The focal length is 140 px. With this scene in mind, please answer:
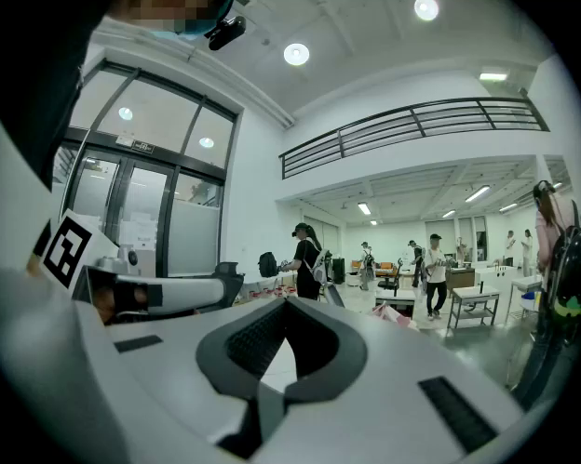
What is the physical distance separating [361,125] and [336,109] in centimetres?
93.5

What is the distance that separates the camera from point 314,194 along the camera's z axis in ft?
11.857

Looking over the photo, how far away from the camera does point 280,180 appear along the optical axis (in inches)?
138.23

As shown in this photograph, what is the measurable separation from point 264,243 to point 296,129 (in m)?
3.175

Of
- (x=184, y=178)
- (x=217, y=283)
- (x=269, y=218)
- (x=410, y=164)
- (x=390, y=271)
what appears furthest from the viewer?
(x=390, y=271)

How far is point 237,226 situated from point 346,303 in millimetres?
3303

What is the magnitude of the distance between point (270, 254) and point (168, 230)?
172.3 centimetres

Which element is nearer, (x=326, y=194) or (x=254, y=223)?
(x=254, y=223)

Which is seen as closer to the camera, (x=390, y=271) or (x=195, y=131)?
(x=195, y=131)

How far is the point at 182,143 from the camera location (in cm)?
191.1

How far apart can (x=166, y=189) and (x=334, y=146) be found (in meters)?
3.231

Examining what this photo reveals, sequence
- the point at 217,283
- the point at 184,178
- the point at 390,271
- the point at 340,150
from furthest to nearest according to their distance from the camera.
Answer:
the point at 390,271 → the point at 340,150 → the point at 184,178 → the point at 217,283

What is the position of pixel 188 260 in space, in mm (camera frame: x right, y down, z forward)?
(-1730, 496, 2055)

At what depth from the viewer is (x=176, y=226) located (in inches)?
76.11

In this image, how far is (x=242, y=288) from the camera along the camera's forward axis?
2052mm

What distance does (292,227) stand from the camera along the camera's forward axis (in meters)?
3.837

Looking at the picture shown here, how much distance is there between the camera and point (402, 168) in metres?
1.695

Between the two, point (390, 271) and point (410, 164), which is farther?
point (390, 271)

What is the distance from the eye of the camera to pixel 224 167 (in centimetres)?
264.4

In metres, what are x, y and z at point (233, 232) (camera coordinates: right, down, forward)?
(-1.046, 0.019, 2.457)

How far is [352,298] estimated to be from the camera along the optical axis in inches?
148.02

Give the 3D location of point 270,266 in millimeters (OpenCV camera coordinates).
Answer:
(-330, 570, 2270)

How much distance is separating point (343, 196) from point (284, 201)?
5.297 ft
